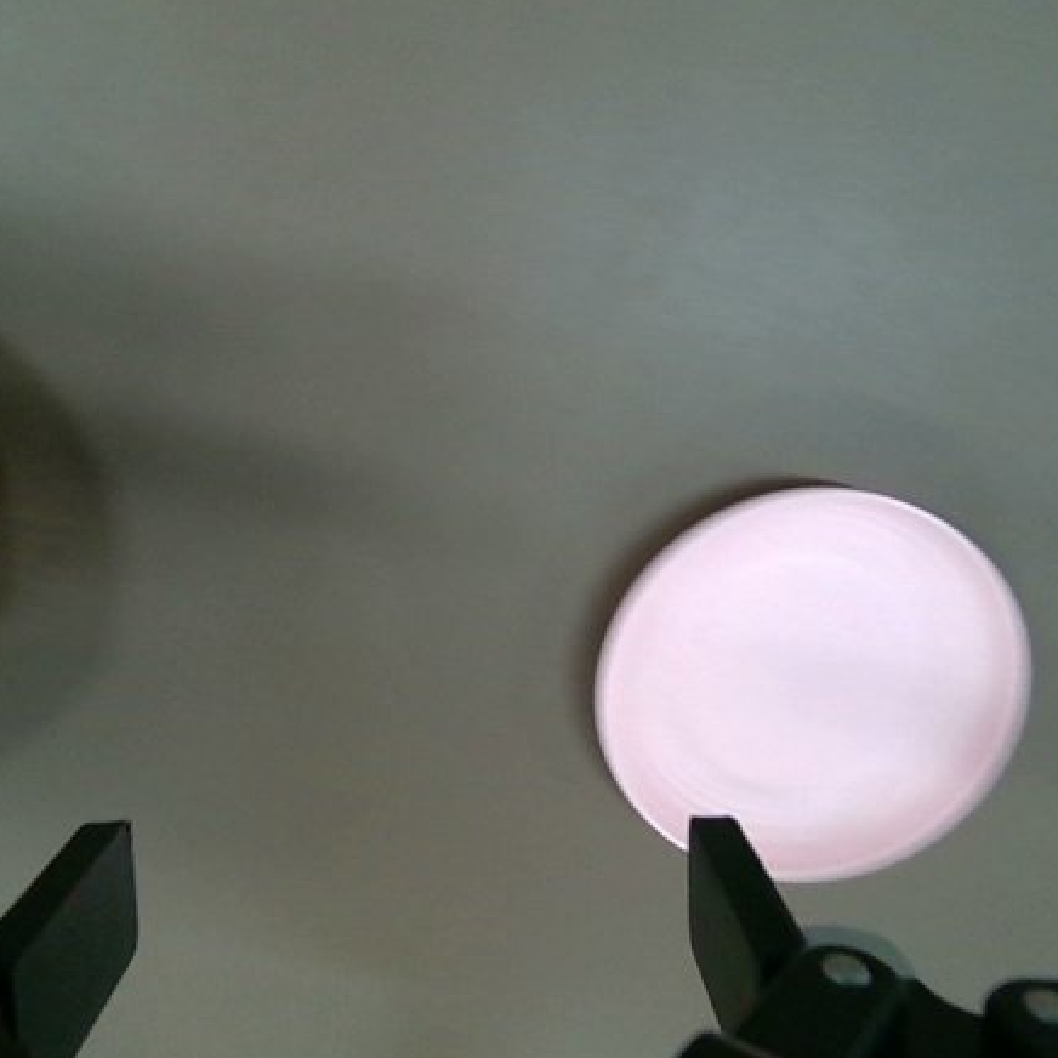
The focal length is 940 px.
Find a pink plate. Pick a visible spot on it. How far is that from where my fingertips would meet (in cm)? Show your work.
Where the fingertips would meet: pixel (412, 835), depth ≈ 16.4 cm
Pink plate: pixel (816, 661), depth ≈ 44.4 cm
Ahead = object depth - fingertip depth = 44.4 - 16.4 = 28.0 cm
Right of the fingertips ≈ 17.3 cm
Down from the fingertips ≈ 2.0 cm
Straight-line distance = √(ahead² + right² + down²) = √(28.0² + 17.3² + 2.0²) = 33.0 cm
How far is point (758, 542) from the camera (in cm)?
42.5
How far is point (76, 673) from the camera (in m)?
0.458
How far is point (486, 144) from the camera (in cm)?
39.5
